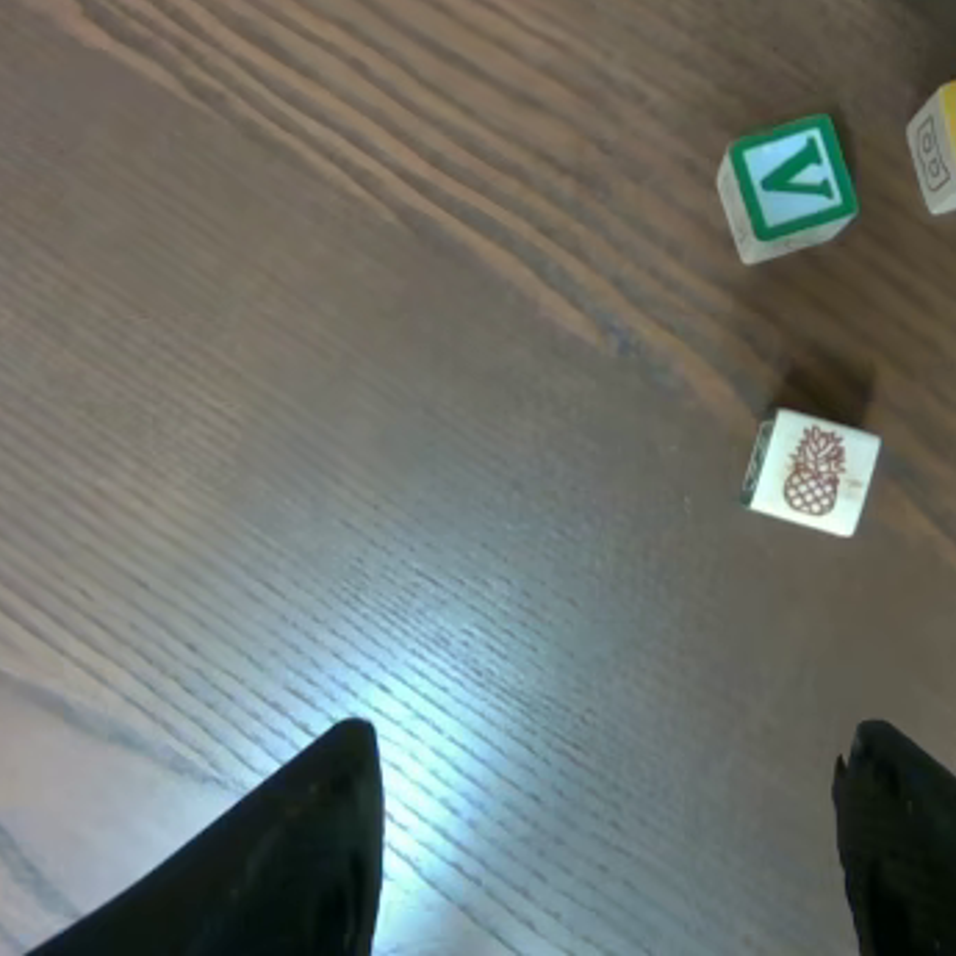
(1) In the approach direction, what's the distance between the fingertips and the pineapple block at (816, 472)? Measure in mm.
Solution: 154 millimetres
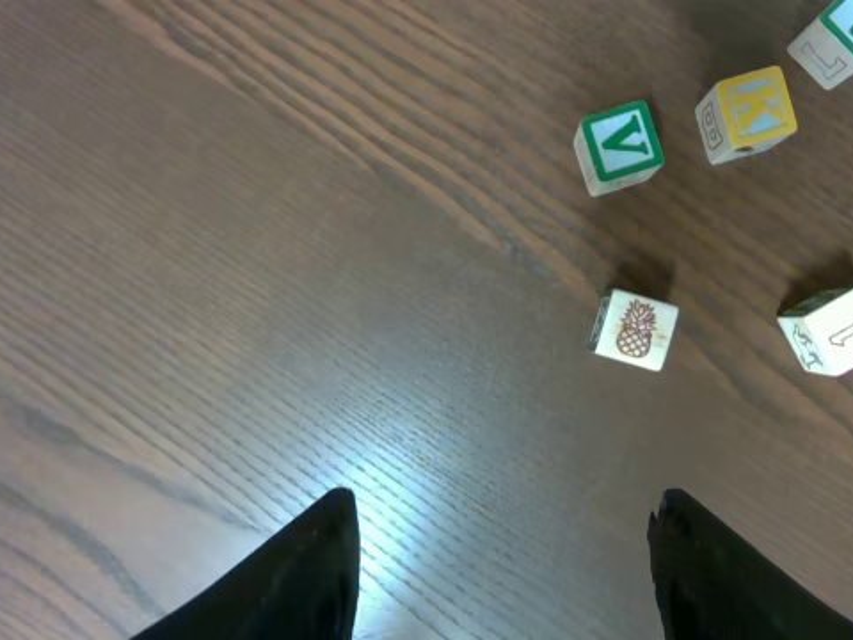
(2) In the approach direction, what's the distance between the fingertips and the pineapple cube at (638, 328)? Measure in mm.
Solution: 154 millimetres
